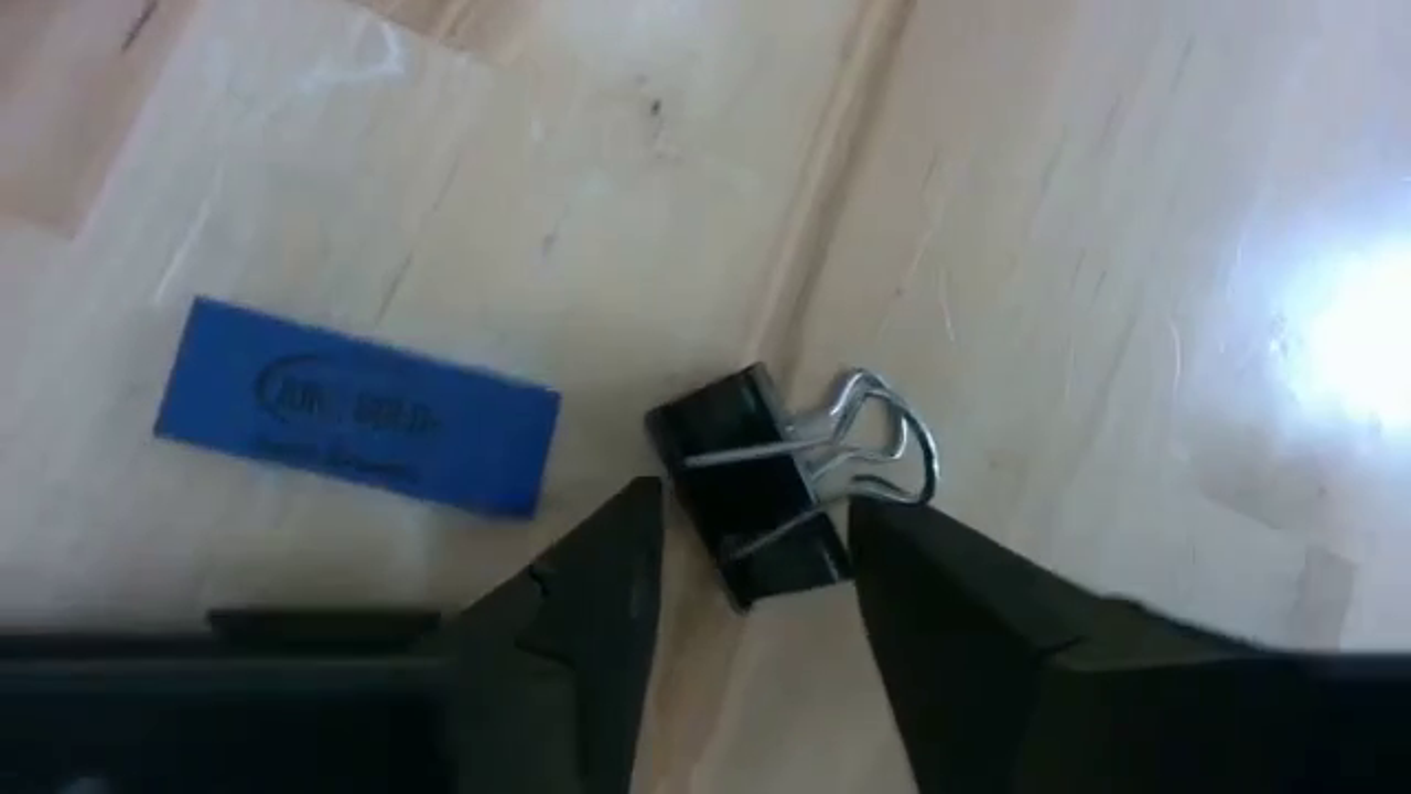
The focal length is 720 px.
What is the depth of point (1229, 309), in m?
0.133
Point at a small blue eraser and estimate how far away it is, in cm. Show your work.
Pixel: (296, 395)
Endpoints: (175, 365), (545, 457)
Apparent span = sqrt((545 - 175)^2 + (457 - 365)^2) = 381 px
Actual span: about 5.0 cm
Depth = focal length * actual span / apparent span = 720 * 5.0 / 381 = 9.4 cm
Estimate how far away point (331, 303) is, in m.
0.105
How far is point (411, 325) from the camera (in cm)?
10.7
